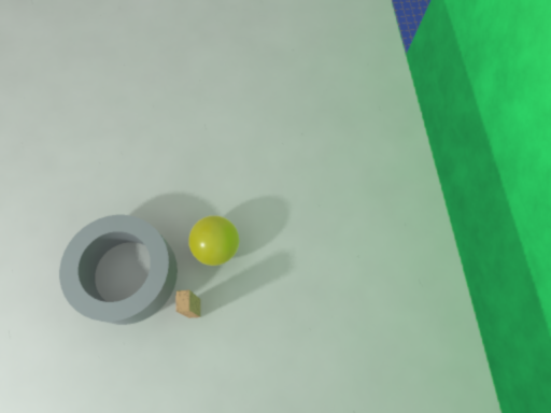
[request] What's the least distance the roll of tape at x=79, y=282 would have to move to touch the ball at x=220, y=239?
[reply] 2.2 cm
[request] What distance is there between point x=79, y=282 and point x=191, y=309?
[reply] 12.7 cm
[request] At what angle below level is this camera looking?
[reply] 71°
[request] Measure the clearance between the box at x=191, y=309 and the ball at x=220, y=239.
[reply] 3.6 cm
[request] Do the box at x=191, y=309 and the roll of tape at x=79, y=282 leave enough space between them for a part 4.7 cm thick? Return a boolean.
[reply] False
